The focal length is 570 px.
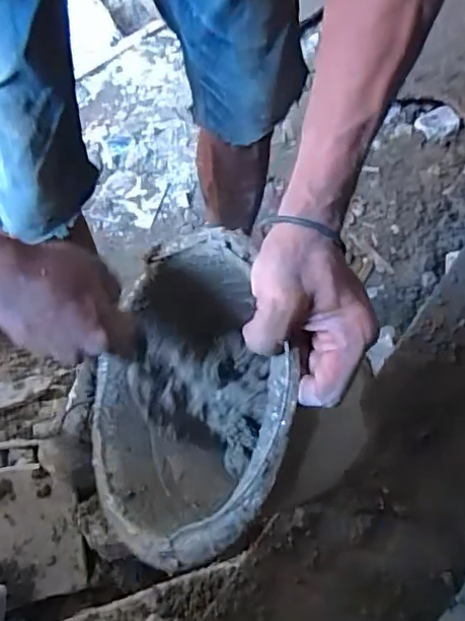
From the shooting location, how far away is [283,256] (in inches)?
13.20

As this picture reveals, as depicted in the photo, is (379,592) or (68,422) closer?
(379,592)

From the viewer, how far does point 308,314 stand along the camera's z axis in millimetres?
331

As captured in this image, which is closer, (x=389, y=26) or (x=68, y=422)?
(x=389, y=26)

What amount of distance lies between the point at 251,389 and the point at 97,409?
14.7 cm

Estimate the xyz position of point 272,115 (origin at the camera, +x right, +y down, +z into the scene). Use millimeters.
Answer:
(42, -213, 670)

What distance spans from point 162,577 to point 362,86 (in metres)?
0.651

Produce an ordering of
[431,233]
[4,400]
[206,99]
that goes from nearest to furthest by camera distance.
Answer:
[206,99], [4,400], [431,233]

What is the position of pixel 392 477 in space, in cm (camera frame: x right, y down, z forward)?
(20.3, 21.6, 72.5)

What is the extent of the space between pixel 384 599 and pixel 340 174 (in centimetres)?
53.9

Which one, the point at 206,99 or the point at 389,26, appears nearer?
the point at 389,26

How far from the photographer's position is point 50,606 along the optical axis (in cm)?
72.4

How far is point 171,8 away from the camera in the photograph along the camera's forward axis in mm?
593

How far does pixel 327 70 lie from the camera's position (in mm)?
357

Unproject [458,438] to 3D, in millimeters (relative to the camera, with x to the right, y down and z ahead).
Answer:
(296, 172, 758)

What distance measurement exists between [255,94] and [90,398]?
0.474m

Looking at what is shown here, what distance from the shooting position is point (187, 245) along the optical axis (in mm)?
458

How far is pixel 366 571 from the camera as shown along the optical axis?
67.7 cm

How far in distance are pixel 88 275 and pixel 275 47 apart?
1.229 ft

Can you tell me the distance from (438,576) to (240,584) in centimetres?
24.0

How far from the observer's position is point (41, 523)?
75.4cm

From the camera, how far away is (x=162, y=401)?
0.498 m

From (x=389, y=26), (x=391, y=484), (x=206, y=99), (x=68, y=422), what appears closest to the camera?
(x=389, y=26)
